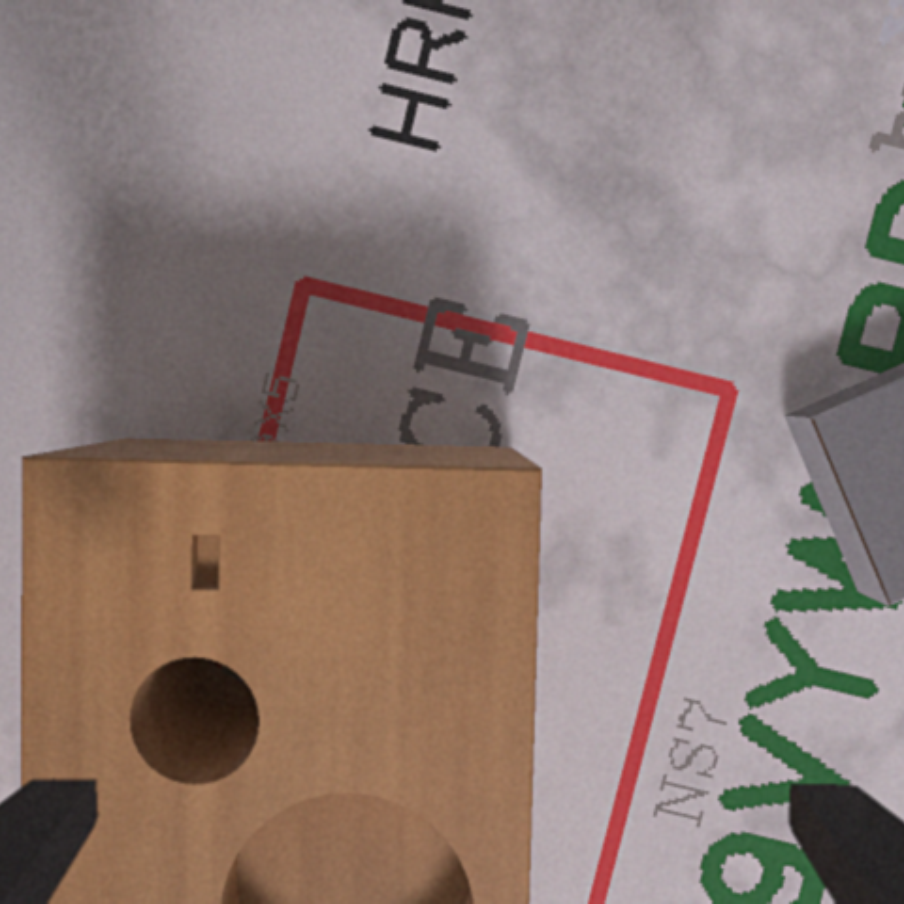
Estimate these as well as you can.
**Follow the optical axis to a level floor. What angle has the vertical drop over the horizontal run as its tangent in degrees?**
~86°

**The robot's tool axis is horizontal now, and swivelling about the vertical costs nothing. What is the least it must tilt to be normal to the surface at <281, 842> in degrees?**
~90°

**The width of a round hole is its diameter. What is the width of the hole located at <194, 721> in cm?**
~2.0 centimetres

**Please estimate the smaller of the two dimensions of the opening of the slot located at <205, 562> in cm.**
~0.4 centimetres

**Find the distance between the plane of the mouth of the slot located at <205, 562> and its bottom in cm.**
~0.4 centimetres

